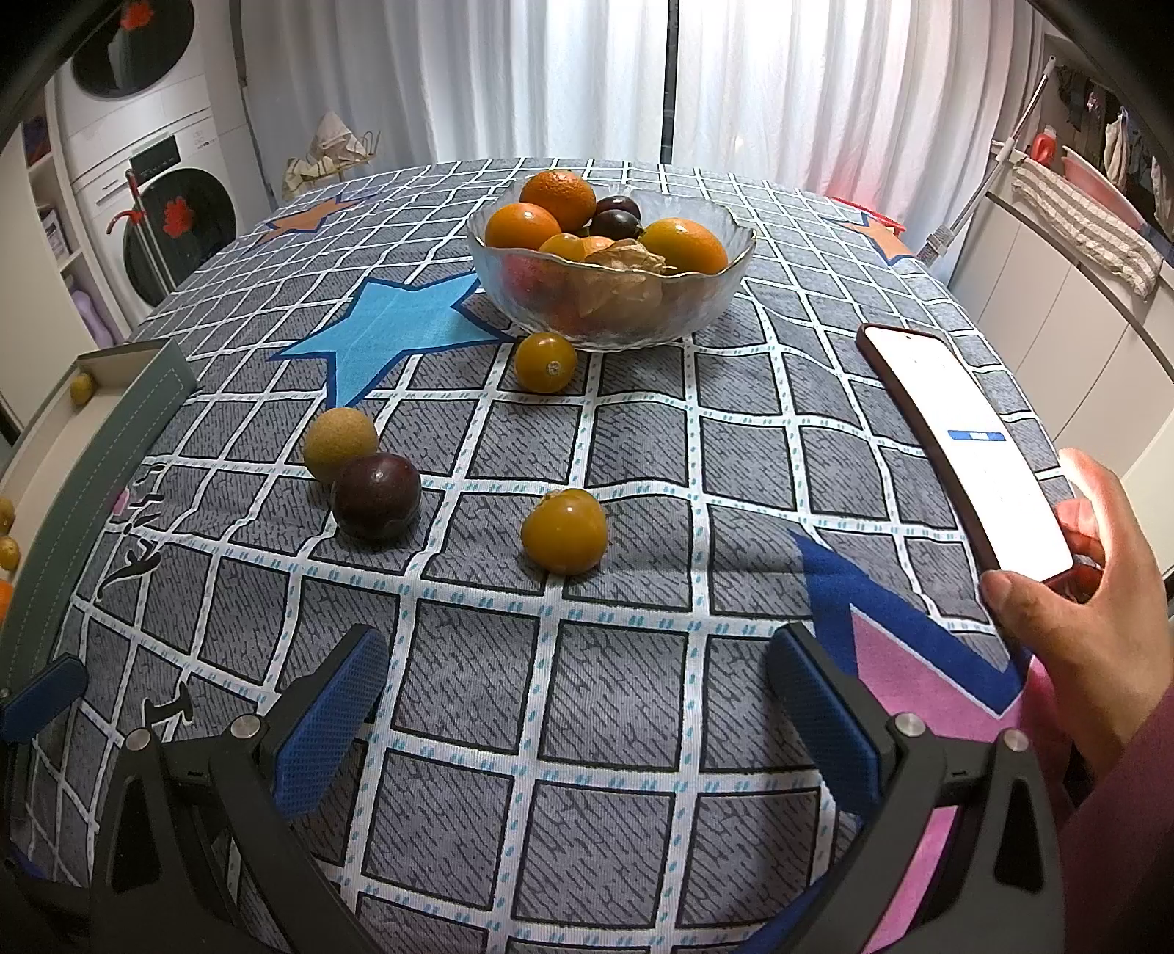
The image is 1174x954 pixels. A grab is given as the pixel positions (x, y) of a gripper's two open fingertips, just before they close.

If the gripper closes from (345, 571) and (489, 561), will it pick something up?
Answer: No

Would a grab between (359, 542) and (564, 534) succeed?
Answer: No

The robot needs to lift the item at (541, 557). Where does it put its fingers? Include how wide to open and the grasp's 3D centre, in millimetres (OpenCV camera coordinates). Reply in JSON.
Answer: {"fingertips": [[486, 549], [644, 541]], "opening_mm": 44, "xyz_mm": [-3, 12, 124]}

